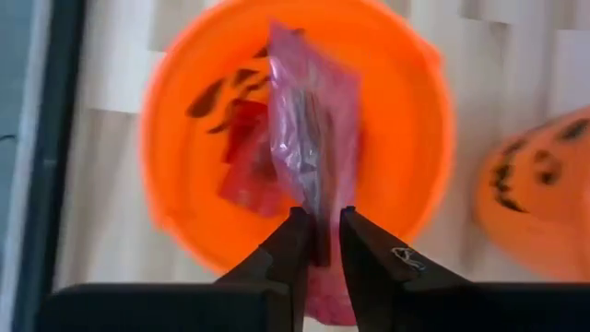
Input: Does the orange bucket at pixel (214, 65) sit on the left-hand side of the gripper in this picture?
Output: Yes.
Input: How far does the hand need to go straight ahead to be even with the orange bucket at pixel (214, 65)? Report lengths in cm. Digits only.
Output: 8.0
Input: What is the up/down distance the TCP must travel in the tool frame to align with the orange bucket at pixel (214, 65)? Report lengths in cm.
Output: up: 5.2
